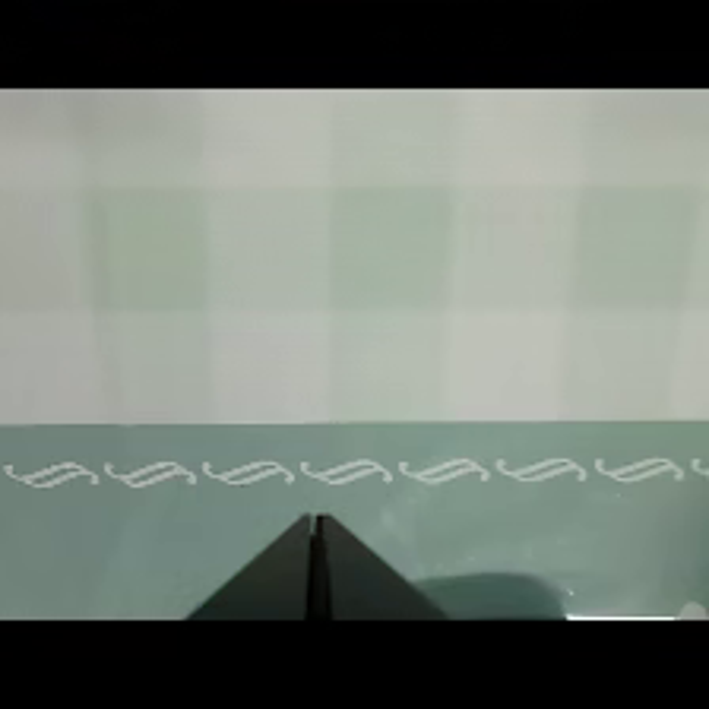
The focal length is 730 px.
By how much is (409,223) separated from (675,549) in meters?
0.172

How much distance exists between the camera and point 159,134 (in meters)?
0.239

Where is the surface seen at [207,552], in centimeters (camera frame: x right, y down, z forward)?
(-4.0, 6.3, 28.9)

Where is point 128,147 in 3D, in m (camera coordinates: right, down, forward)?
(-0.059, -0.082, 0.240)

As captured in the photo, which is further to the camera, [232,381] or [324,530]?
[232,381]

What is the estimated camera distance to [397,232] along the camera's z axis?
253 millimetres

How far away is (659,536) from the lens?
29.3cm

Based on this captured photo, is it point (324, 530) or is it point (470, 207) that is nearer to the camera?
point (324, 530)

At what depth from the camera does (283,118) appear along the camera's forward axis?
23.9 cm

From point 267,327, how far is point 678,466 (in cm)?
16.9

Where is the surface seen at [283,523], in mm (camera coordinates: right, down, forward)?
(-10, 51, 287)

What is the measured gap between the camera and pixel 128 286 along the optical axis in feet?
0.843

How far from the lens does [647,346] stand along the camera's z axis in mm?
268

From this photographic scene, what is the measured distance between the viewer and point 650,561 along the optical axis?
29.6cm

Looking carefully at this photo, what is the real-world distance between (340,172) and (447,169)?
3.7 cm

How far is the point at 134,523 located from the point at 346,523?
8.3cm

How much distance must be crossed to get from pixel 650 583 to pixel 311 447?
0.497 feet

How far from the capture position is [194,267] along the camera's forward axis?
0.837 ft

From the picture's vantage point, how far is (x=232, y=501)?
0.282 m

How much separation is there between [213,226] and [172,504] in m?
0.108
